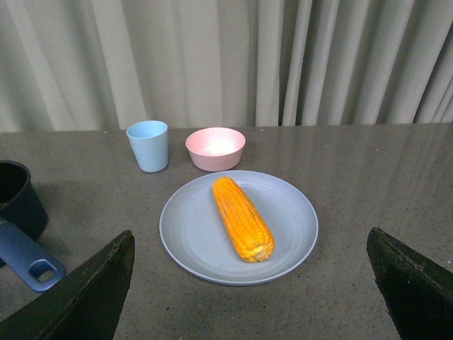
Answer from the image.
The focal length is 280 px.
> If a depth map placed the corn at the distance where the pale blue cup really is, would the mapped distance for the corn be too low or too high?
too high
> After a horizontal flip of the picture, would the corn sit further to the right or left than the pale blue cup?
left
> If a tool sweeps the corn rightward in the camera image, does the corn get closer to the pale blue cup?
no
